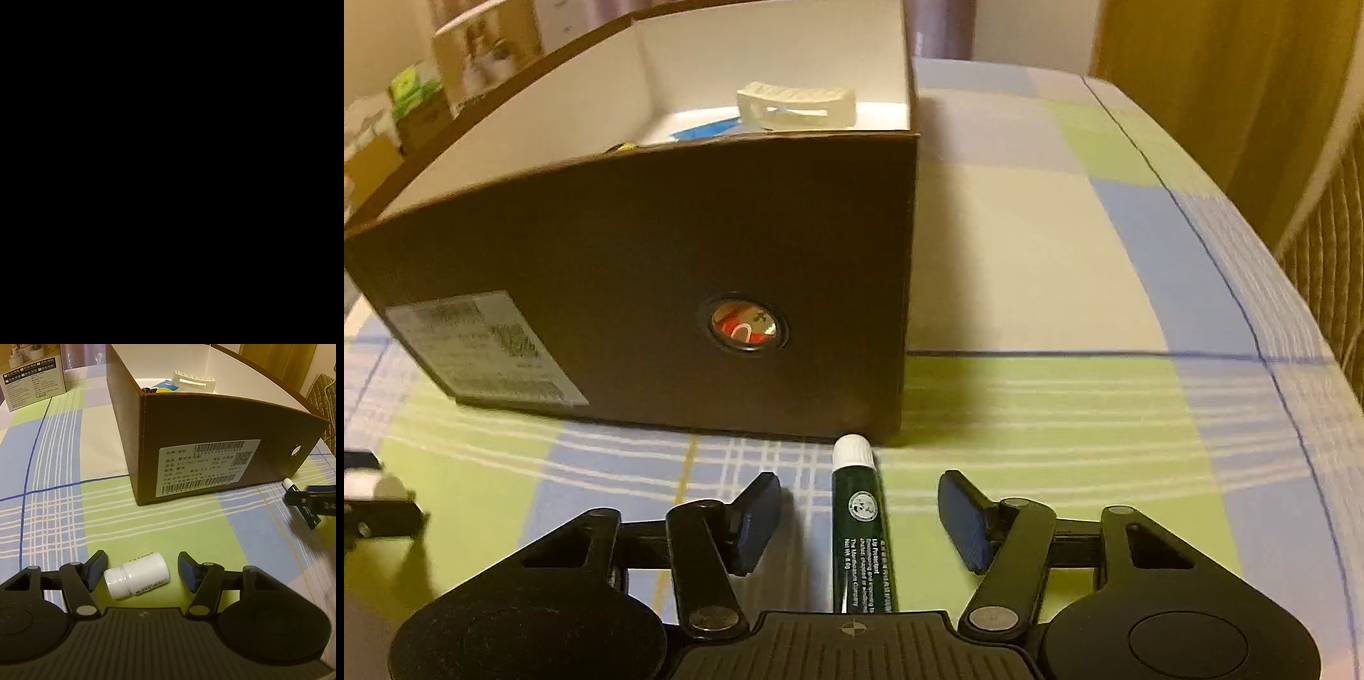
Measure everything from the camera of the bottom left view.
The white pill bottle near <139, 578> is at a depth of 13.2 centimeters.
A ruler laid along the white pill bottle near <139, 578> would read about 4.6 centimeters.
